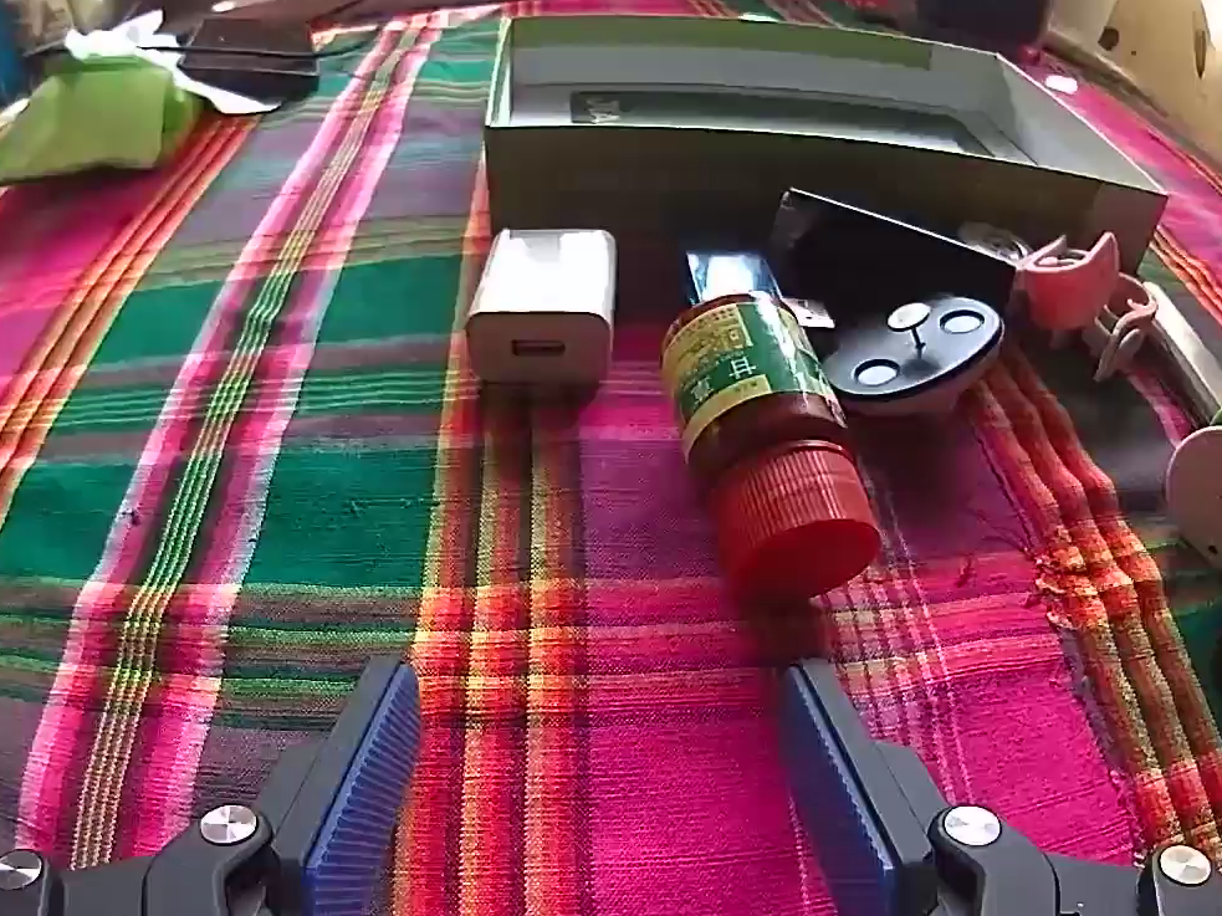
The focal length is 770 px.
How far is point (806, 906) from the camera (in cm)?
10.1
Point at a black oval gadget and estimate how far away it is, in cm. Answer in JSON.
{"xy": [911, 356], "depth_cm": 16.3}
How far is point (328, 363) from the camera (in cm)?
18.5
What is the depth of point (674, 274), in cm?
21.1
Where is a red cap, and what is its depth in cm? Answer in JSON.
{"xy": [797, 521], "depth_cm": 12.0}
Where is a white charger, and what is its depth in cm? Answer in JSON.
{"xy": [545, 306], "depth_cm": 16.6}
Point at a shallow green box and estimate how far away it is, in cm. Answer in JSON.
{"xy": [799, 157], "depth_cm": 20.4}
